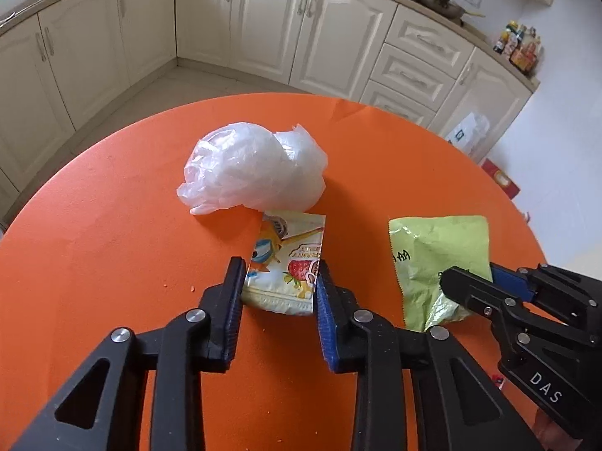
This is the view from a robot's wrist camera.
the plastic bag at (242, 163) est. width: 4.4 cm
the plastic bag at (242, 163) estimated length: 8.0 cm
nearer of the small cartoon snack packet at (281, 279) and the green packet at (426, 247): The small cartoon snack packet
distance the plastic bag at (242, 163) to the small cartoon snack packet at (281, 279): 5.6 cm
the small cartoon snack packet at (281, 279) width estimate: 3.0 cm
